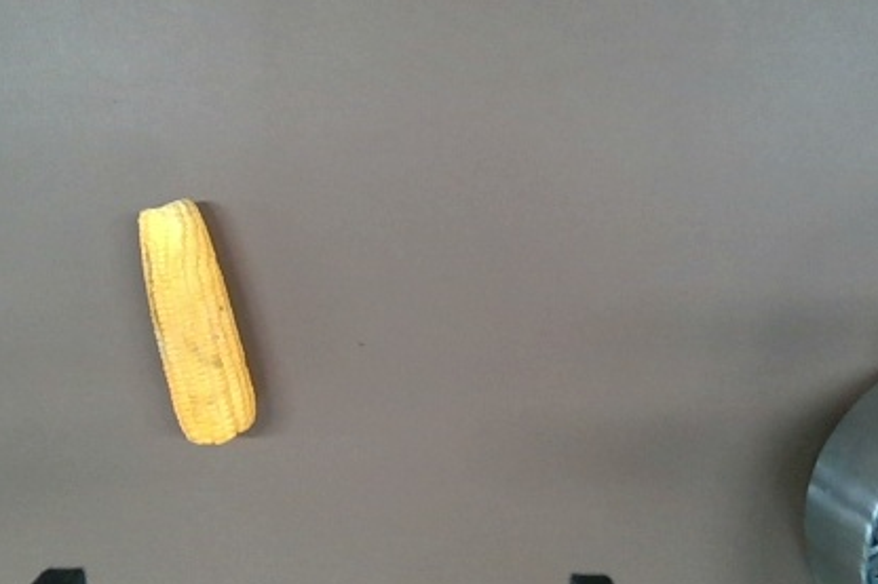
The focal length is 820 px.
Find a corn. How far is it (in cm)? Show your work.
Location: (207, 376)
Opposite edges: (165, 206), (224, 441)
Apparent span = √((224 - 165)² + (441 - 206)²) = 242 px
Physical span ≈ 15.2 cm
Distance from the camera = focal length · physical span / apparent span = 820 · 15.2 / 242 = 51.5 cm
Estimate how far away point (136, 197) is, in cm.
53.1
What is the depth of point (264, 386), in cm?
55.1
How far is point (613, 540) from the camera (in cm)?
56.0
